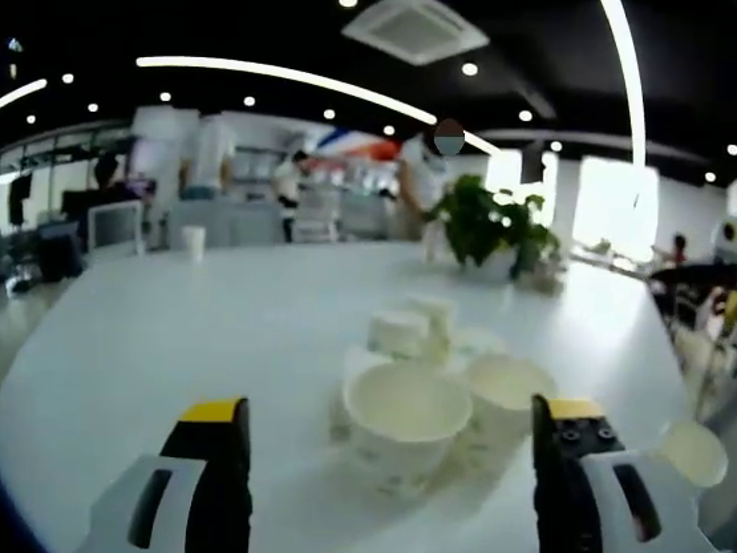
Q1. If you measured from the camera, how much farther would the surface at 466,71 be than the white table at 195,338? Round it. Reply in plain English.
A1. 195 cm.

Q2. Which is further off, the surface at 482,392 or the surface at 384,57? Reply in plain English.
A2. The surface at 384,57.

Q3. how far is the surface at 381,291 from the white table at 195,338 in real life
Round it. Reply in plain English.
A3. Best guess: 38 cm.

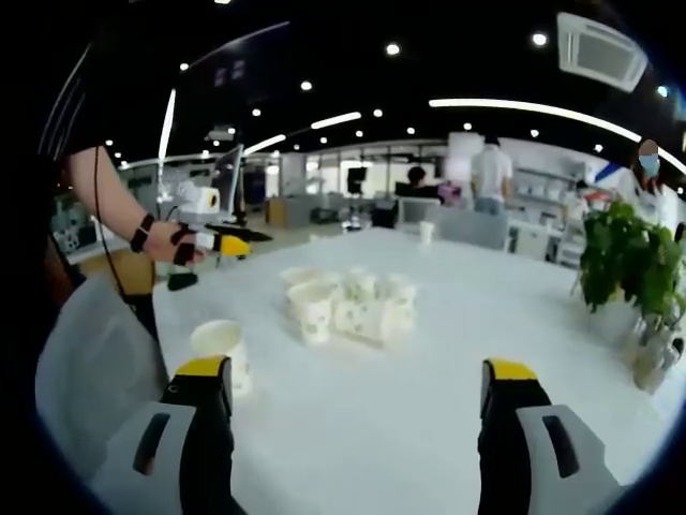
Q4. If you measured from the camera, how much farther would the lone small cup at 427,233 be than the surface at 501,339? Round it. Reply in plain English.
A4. 68 cm.

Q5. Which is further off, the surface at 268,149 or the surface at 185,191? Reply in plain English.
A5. The surface at 268,149.

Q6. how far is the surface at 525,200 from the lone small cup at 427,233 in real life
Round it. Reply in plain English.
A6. Best guess: 432 cm.

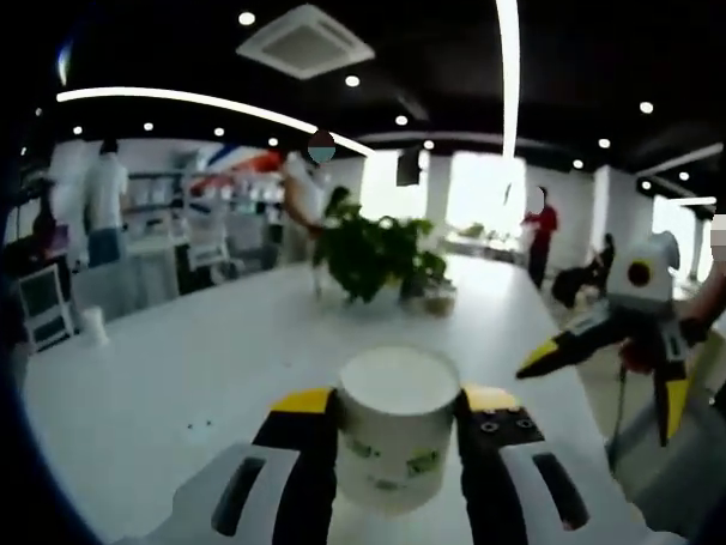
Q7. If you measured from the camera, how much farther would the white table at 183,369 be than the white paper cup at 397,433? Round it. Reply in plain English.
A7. 31 cm.

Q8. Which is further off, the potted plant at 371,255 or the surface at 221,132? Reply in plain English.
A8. The surface at 221,132.

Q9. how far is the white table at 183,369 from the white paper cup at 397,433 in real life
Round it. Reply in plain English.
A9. Best guess: 50 cm.

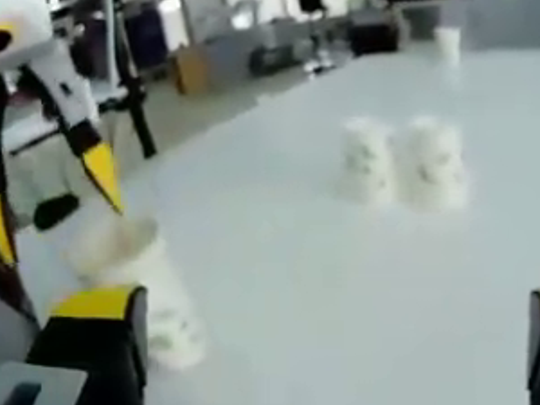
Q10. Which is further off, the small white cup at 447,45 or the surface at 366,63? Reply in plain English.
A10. The surface at 366,63.

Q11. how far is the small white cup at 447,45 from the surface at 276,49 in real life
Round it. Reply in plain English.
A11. Best guess: 524 cm.

